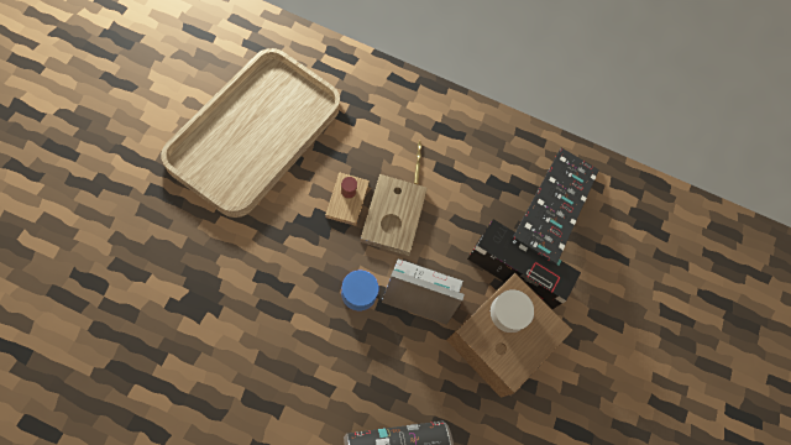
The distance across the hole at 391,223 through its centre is 2.9 centimetres.
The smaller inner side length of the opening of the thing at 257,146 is 13.2 centimetres.
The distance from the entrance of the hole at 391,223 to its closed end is 0.9 centimetres.
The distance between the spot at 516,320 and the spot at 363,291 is 19.2 centimetres.
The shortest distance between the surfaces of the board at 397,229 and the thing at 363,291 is 4.5 centimetres.
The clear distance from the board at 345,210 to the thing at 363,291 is 7.1 centimetres.
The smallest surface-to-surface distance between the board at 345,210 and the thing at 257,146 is 6.0 centimetres.
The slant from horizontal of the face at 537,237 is 17°.
